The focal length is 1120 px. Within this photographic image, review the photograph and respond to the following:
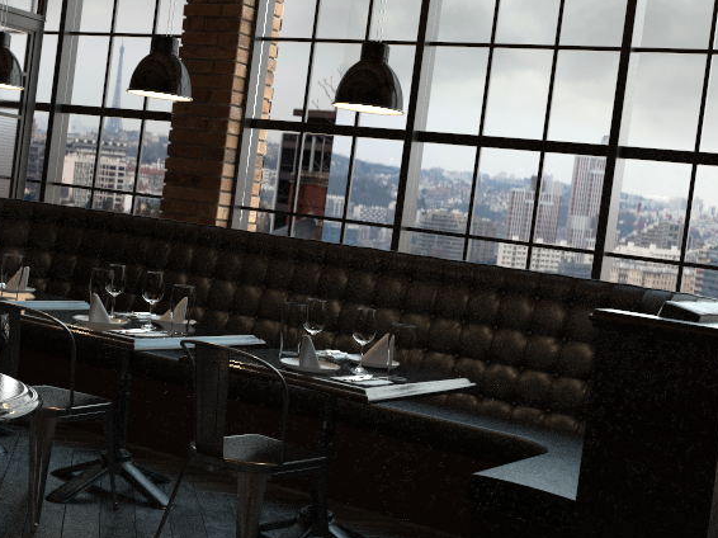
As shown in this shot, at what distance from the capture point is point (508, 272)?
18.3 feet

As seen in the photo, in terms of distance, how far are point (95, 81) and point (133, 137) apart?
0.55 meters

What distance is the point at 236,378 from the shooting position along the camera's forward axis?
5690mm

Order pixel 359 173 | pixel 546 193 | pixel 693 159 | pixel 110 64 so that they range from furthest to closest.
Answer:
pixel 110 64 → pixel 359 173 → pixel 546 193 → pixel 693 159

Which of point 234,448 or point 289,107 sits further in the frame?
point 289,107

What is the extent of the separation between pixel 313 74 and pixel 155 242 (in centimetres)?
141

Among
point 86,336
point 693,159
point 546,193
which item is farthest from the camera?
point 546,193

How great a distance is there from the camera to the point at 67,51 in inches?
316

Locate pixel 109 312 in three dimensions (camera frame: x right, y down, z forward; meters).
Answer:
(-1.19, 0.21, 5.40)

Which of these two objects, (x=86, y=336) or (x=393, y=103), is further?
(x=86, y=336)

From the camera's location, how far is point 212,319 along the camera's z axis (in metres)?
6.42

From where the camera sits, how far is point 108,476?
5.34 m

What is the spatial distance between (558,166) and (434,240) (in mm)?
848

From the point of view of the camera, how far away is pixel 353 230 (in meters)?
6.71

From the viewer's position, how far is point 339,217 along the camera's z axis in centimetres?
677

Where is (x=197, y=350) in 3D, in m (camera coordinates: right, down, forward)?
(-0.57, 0.29, 3.97)

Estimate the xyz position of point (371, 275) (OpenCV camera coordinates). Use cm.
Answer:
(6, 4, 596)

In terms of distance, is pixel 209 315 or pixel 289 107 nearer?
pixel 209 315

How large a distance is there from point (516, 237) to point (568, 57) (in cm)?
101

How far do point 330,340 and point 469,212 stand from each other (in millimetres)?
1083

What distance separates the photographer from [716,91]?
5.59m

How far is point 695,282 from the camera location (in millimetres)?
5609

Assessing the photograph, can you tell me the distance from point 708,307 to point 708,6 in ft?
7.75
